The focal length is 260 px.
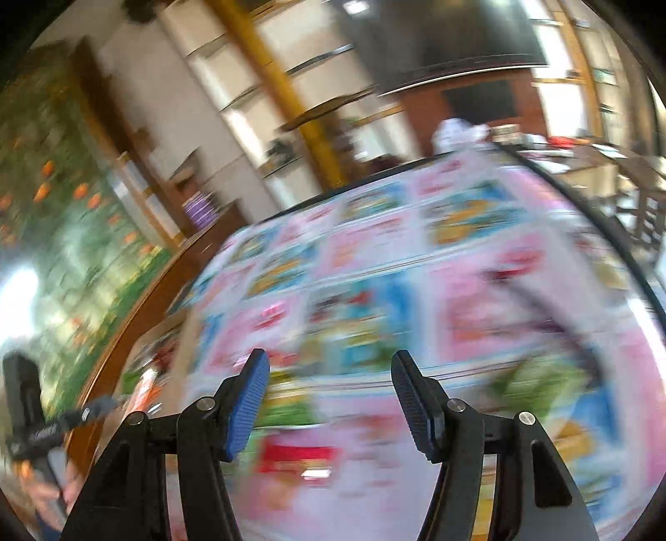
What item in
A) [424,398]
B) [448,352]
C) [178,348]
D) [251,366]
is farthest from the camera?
[178,348]

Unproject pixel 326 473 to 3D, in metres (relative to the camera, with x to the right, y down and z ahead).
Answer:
(-0.002, 0.136, 0.151)

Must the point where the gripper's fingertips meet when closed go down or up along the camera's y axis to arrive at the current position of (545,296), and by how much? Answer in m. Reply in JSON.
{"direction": "up", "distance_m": 0.029}

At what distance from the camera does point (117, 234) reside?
104.1 cm

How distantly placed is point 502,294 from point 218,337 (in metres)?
0.372

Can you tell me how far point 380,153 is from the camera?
1.382 metres

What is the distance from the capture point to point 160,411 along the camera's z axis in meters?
0.237

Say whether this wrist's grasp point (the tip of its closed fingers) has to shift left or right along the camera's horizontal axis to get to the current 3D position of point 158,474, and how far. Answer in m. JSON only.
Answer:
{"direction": "left", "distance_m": 0.051}

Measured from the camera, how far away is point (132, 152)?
3.691 ft

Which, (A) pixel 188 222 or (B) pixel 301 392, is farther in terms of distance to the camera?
(A) pixel 188 222

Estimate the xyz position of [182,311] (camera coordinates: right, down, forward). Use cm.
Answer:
(-27.0, 4.4, 41.6)

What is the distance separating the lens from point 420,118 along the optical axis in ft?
3.901

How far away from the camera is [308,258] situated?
0.404 metres

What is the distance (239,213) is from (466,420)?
74.34 inches

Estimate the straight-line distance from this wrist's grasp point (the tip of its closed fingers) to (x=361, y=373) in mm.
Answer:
90

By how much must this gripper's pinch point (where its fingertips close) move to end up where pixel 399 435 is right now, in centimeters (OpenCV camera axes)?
(4.8, 6.7, 2.2)

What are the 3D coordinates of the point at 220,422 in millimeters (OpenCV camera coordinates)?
(-35, 43, 69)

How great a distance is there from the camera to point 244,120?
50.74 inches

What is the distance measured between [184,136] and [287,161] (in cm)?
88.7

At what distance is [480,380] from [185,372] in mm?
369

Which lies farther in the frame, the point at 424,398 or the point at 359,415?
the point at 359,415

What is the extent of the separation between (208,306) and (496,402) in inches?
19.08

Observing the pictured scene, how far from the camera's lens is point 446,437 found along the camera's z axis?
0.062 m

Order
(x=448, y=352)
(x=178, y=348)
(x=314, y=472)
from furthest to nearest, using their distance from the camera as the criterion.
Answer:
(x=178, y=348) → (x=448, y=352) → (x=314, y=472)

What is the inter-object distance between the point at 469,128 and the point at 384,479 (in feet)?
5.178

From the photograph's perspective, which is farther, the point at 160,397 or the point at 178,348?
the point at 178,348

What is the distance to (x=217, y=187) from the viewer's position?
1681 mm
